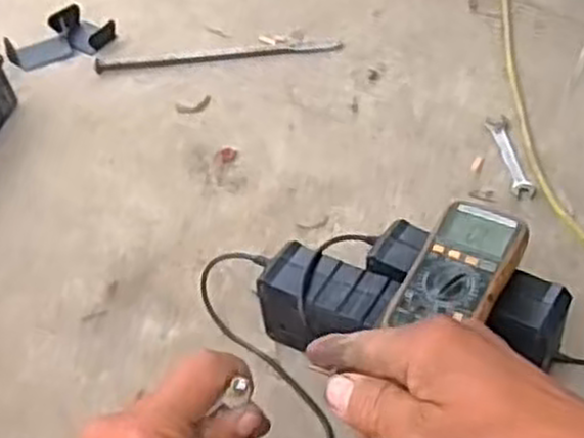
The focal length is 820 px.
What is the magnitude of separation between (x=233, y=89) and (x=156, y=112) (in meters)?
0.10

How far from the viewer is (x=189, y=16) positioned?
4.066ft

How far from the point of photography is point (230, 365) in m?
0.38

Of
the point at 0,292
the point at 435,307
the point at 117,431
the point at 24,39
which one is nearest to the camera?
the point at 117,431

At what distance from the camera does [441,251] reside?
75.5cm

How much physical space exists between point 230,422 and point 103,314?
1.814 feet

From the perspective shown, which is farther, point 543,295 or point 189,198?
point 189,198

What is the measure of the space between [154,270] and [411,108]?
1.263 feet

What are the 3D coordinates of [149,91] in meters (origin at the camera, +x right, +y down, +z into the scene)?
(-0.184, -0.167, 1.136)

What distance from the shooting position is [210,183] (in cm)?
102.3

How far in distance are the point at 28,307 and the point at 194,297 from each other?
177 mm

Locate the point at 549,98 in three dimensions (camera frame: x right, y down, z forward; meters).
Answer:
(0.332, -0.156, 1.035)

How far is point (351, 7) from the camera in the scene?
3.928 ft

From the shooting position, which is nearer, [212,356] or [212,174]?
[212,356]

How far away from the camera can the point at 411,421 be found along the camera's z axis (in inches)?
12.58

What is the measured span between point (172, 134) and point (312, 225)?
0.779 feet

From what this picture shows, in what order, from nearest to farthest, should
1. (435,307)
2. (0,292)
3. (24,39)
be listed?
1. (435,307)
2. (0,292)
3. (24,39)

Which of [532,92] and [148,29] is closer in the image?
[532,92]

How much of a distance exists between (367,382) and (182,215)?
667mm

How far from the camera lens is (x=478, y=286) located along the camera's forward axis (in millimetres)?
724

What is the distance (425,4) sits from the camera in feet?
3.88

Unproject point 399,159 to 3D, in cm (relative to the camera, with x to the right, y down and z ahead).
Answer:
(13.4, -7.4, 101.5)

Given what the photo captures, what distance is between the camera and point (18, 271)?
37.92 inches
